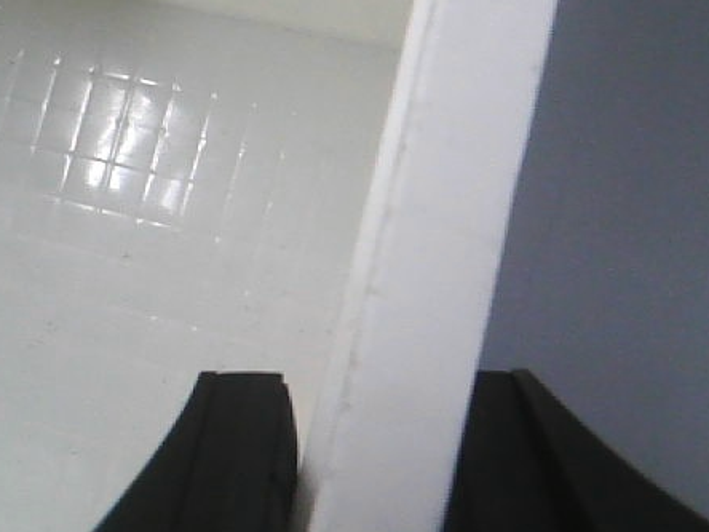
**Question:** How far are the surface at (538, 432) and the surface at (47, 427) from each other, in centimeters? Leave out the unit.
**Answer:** 26.9

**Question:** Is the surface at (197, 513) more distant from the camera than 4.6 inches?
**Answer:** no

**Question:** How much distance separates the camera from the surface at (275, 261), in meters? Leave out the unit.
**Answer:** 0.324

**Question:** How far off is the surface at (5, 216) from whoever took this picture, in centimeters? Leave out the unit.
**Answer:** 34.2

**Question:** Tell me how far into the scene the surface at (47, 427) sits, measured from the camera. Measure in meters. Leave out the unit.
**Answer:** 0.320

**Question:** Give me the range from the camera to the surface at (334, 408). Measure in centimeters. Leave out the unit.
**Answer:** 8.8

